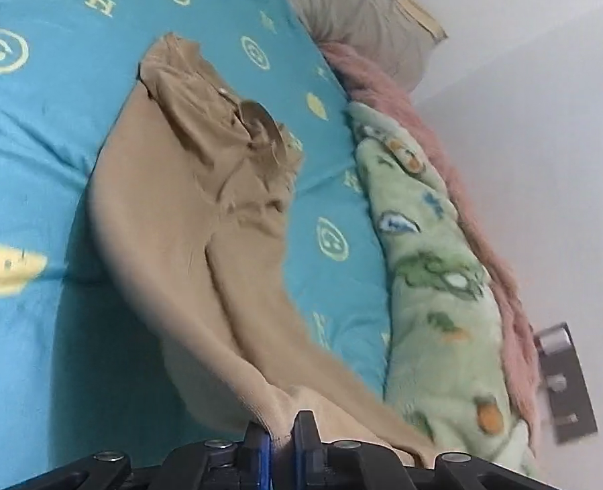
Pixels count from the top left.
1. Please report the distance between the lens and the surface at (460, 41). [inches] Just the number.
58.1
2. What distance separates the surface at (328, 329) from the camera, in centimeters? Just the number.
66.0
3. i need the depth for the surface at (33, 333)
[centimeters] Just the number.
30.6
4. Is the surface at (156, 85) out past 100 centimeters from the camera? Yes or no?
no
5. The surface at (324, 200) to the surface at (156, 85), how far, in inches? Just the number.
15.3
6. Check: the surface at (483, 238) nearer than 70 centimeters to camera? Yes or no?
no
